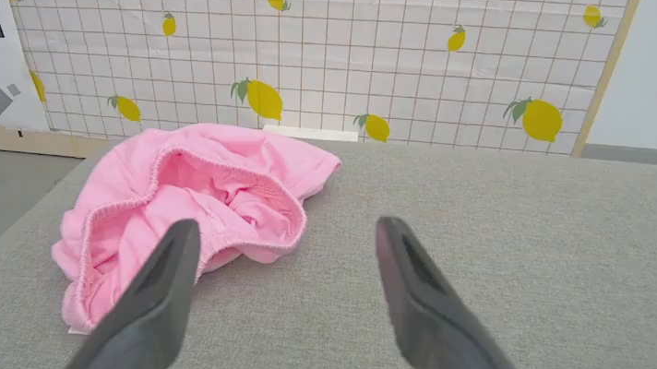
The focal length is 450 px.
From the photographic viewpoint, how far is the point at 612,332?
0.285 m

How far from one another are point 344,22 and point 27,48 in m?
0.725

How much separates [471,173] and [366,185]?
0.351 ft

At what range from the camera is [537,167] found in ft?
1.531

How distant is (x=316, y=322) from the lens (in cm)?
27.6

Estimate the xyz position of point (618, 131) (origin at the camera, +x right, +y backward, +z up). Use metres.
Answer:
(0.691, -1.163, 0.127)

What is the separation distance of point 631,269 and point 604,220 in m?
0.063

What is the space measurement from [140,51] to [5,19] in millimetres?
322

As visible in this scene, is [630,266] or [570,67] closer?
[630,266]

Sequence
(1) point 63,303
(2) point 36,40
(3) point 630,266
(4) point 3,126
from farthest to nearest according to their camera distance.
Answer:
(4) point 3,126
(2) point 36,40
(3) point 630,266
(1) point 63,303

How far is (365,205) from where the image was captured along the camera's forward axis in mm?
383

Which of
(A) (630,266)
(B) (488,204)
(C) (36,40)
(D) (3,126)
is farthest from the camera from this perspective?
(D) (3,126)

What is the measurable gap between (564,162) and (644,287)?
0.191m

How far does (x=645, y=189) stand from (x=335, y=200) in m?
0.288

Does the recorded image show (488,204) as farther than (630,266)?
Yes

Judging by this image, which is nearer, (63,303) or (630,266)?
(63,303)

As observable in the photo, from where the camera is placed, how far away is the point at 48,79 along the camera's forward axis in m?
1.000

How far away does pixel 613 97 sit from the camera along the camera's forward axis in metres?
1.114

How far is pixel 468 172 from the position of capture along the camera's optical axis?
44.7 centimetres

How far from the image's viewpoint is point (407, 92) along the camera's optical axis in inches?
38.20

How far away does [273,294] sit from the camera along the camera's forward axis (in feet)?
0.961

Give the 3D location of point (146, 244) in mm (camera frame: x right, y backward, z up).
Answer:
(-119, -281, -38)

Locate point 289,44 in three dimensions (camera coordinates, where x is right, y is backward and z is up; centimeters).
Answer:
(-8.2, -93.0, 28.9)
